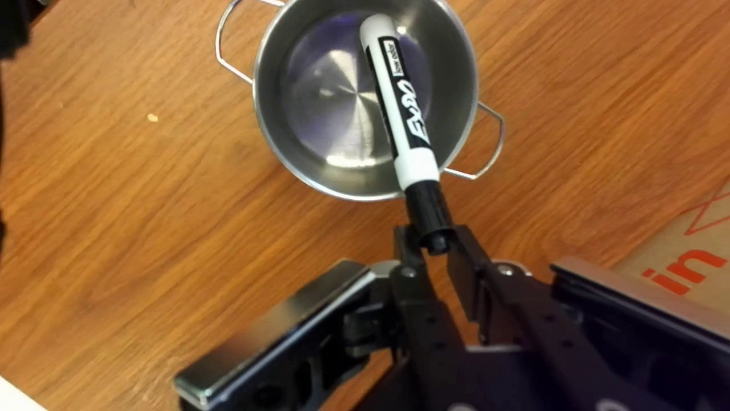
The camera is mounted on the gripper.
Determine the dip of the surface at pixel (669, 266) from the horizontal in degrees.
89
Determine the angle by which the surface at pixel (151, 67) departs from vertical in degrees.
90
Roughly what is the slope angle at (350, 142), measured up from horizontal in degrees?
10
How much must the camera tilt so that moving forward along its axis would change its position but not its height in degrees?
76
